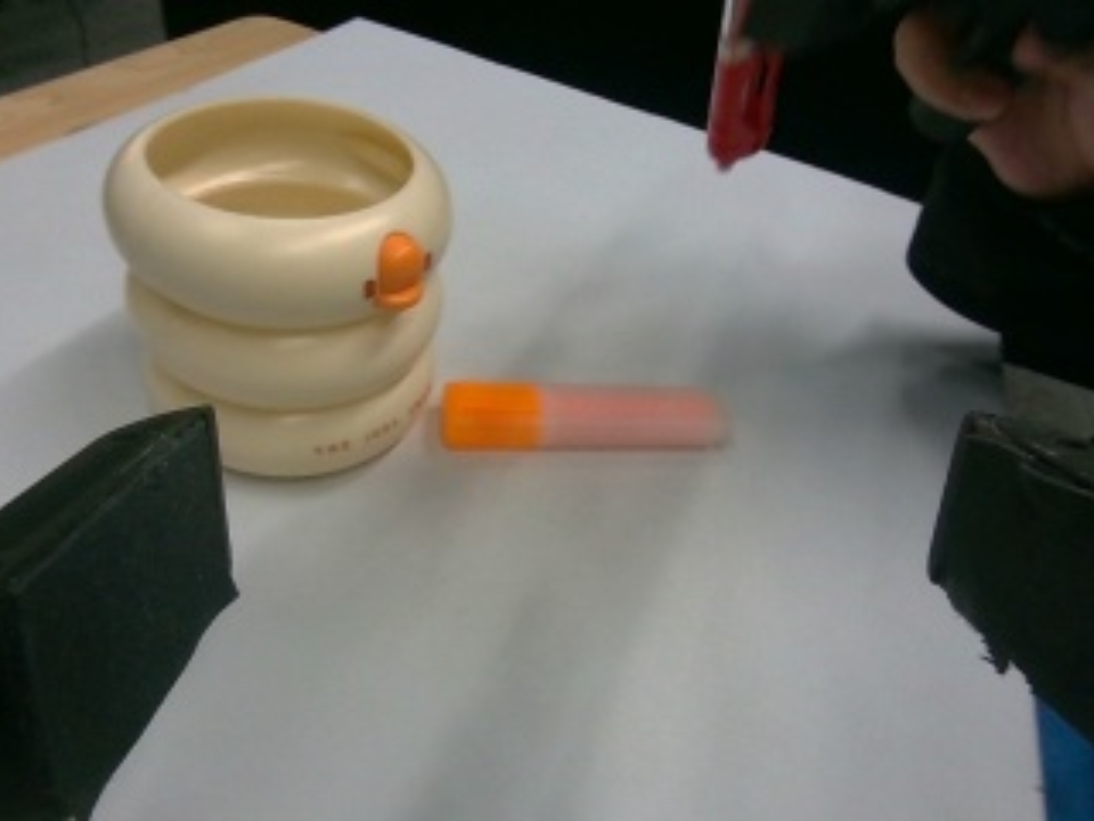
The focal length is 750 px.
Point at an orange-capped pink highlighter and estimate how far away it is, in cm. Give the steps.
Position in the image: (500, 415)
Opposite edges: (442, 417), (723, 417)
Apparent size = 723 − 442 = 281 px
Real size ≈ 11.4 cm
Distance from the camera = focal length × real size / apparent size = 750 × 11.4 / 281 = 30.4 cm
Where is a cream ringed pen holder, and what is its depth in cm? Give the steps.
Position in the image: (275, 196)
Opposite edges: (276, 100), (276, 473)
Apparent size = 473 − 100 = 373 px
Real size ≈ 12.6 cm
Distance from the camera = focal length × real size / apparent size = 750 × 12.6 / 373 = 25.3 cm
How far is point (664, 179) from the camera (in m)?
0.481
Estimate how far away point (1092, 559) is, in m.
0.066
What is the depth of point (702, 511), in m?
0.280
